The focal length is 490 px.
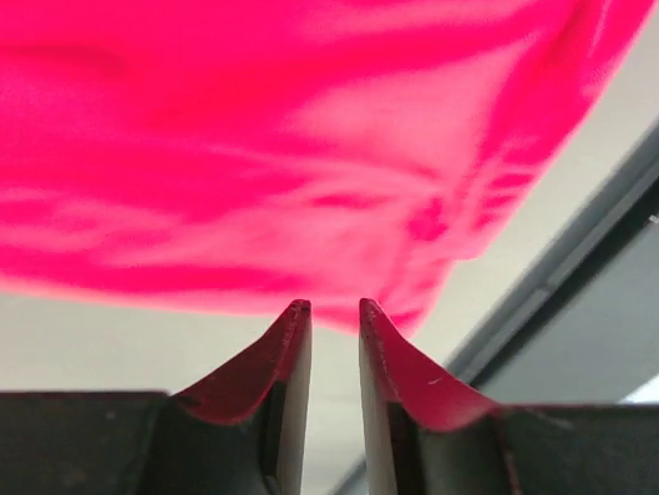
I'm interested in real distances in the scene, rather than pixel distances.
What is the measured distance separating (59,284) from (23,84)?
97mm

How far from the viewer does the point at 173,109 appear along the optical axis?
0.162m

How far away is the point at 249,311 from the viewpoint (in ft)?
0.796

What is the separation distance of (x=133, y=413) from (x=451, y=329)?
0.840 feet

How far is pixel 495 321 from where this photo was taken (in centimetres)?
27.2

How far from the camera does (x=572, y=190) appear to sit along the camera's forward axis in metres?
0.212

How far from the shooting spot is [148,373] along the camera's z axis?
27.1cm

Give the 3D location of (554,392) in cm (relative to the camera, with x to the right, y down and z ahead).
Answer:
(15.3, 9.8, 32.8)

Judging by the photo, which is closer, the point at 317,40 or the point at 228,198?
the point at 317,40

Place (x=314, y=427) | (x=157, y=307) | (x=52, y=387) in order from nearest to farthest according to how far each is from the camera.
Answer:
(x=157, y=307) → (x=52, y=387) → (x=314, y=427)

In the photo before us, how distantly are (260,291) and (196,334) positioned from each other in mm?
48

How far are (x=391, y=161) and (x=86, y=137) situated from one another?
11.1 centimetres

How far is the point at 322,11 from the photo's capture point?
0.145 m

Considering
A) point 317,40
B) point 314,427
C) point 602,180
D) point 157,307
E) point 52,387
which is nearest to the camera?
point 317,40

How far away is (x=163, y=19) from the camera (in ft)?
0.464

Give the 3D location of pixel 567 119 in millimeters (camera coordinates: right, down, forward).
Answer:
(89, -48, 181)

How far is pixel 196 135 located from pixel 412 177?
0.086 m

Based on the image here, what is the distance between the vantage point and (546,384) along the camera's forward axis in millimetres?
321

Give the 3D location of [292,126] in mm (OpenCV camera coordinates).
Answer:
(-13, -43, 173)

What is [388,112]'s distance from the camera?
17.7cm

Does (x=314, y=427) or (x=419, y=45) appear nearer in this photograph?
(x=419, y=45)

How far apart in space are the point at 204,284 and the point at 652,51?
7.91 inches

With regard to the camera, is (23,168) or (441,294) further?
(441,294)
